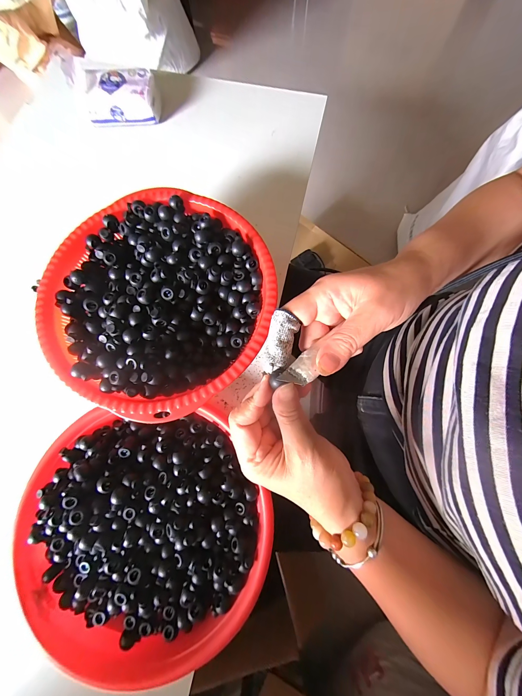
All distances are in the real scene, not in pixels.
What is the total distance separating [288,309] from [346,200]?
1.081m

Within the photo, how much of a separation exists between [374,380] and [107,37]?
1.506 m

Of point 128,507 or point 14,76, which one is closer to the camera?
point 128,507

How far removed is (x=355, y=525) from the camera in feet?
0.604

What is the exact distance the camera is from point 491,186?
250 mm

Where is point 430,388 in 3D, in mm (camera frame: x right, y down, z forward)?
(155, 37, 231)

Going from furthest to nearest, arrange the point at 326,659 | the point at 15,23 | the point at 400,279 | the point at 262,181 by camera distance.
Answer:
the point at 15,23 > the point at 326,659 > the point at 262,181 > the point at 400,279

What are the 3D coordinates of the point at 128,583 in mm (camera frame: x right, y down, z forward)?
(-122, 216, 232)

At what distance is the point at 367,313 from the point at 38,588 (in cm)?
39.1

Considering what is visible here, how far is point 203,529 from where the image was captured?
24.8 cm

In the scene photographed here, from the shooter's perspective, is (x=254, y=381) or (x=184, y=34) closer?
(x=254, y=381)

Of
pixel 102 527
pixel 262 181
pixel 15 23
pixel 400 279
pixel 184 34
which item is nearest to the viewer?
pixel 400 279

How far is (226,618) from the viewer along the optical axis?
0.236 meters

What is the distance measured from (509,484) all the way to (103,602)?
13.89 inches

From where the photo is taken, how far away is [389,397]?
11.62 inches

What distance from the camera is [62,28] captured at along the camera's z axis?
1103 mm

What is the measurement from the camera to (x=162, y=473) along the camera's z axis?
257 millimetres

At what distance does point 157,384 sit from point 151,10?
4.516 feet

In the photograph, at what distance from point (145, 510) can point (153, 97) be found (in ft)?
1.912

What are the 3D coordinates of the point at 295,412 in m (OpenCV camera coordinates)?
(0.025, 0.046, 0.182)

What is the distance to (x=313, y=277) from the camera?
0.431 m

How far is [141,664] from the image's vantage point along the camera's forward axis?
22.7 centimetres

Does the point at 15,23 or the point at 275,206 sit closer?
the point at 275,206
